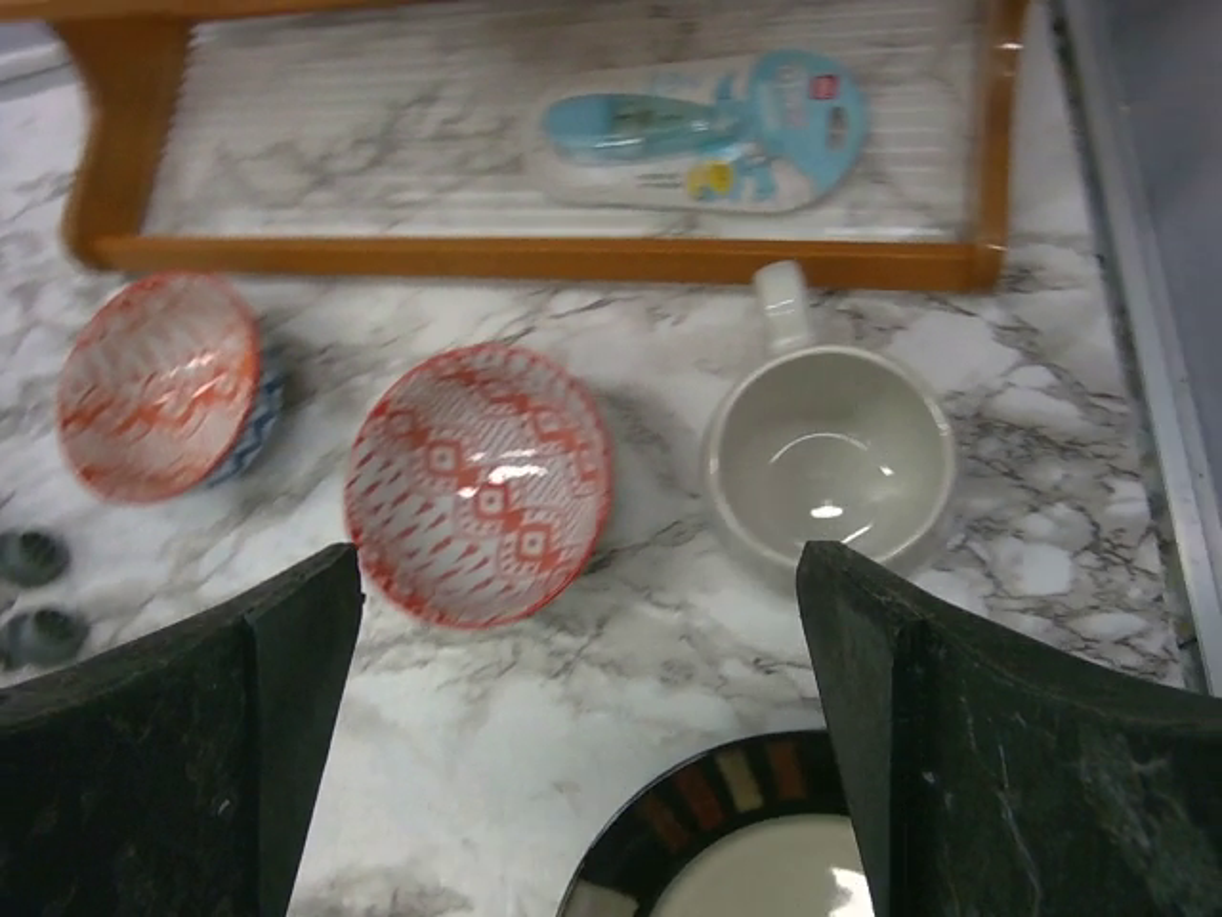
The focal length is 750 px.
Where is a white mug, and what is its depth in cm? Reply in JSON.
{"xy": [829, 447], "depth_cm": 33.1}
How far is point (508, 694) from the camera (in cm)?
34.6
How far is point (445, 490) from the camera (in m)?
0.355
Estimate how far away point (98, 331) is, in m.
0.380
